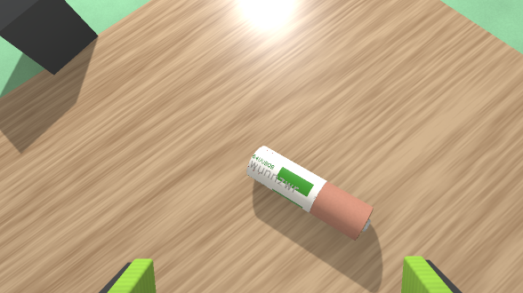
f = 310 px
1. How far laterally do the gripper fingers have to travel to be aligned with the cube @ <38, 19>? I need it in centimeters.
11.7 cm left, approximately.
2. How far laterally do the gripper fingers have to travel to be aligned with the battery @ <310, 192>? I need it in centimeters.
1.2 cm right, approximately.
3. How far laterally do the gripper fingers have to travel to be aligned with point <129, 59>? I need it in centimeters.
8.1 cm left, approximately.
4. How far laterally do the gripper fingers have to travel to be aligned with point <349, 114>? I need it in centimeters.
3.2 cm right, approximately.
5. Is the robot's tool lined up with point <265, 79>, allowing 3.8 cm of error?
No.
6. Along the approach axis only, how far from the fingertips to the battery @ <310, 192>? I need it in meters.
0.018 m forward.
